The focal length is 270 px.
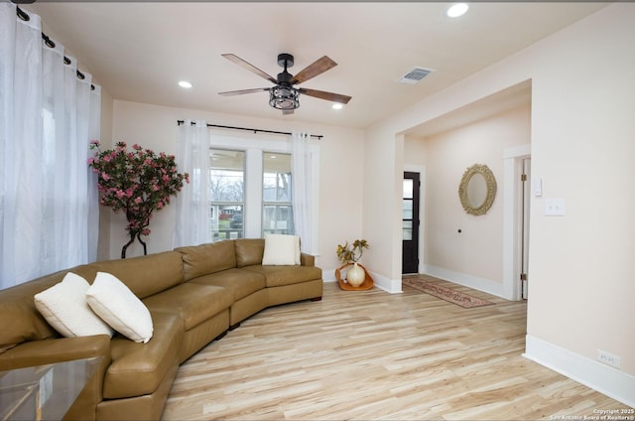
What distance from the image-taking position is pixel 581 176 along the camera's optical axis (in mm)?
2100

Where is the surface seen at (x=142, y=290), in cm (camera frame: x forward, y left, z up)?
(247, 159, -72)

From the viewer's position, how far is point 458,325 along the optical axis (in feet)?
10.2

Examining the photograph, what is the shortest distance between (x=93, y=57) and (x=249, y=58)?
1583 millimetres

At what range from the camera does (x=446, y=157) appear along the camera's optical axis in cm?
522

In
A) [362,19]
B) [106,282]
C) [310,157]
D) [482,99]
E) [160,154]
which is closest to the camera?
[106,282]

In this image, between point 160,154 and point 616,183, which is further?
point 160,154

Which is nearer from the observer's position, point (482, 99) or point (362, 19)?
point (362, 19)

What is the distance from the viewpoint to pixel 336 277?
483 cm

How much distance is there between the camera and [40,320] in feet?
5.06

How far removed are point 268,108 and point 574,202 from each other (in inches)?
146

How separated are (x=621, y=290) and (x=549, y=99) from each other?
156 centimetres

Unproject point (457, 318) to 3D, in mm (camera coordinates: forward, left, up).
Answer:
(3316, -1713, -1314)

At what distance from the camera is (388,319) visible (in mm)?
3277

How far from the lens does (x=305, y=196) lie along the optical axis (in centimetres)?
464

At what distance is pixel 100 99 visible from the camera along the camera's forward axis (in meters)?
3.19

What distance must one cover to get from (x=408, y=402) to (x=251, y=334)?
1.66 meters

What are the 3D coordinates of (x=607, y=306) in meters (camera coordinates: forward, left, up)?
(1.95, -2.09, -0.69)

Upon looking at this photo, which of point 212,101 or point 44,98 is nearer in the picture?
point 44,98

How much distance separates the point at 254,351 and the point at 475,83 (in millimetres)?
3572

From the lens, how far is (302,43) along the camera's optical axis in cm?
246

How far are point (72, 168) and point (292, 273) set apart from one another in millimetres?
2569

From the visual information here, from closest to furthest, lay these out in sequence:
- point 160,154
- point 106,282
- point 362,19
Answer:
1. point 106,282
2. point 362,19
3. point 160,154
